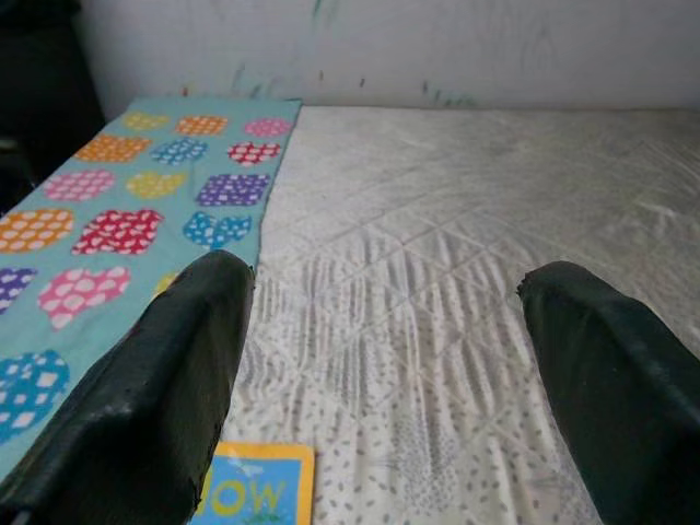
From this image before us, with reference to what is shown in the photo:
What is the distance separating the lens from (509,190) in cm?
89.1

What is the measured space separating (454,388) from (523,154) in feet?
2.287

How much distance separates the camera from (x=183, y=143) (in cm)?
103.9

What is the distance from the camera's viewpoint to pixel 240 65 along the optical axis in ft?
4.088

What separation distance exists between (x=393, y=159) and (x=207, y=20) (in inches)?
25.91

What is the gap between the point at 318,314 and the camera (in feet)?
2.025

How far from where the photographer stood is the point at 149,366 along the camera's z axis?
0.191 feet

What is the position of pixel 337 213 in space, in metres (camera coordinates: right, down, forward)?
(-0.024, -0.083, 0.820)

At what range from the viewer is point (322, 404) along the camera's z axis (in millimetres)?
506

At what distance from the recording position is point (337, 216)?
81.7 centimetres

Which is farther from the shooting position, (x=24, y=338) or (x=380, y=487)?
(x=24, y=338)

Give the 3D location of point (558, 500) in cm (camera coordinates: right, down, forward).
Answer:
(19.7, 22.8, 42.3)

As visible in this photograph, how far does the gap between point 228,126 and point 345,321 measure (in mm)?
732

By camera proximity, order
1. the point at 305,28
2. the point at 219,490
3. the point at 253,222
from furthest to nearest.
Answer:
the point at 305,28 → the point at 253,222 → the point at 219,490

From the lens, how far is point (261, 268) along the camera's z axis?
69.6 cm

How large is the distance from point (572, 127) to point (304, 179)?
734mm

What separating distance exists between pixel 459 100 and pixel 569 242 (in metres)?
0.672

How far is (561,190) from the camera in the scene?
35.24 inches

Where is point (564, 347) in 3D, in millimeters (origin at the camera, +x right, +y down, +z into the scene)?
(40, 17, 84)

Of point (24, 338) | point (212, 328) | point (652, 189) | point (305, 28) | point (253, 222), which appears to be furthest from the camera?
point (305, 28)

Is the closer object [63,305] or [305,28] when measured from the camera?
[63,305]

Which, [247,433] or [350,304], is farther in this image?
[350,304]

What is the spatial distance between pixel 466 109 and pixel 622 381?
1.303m
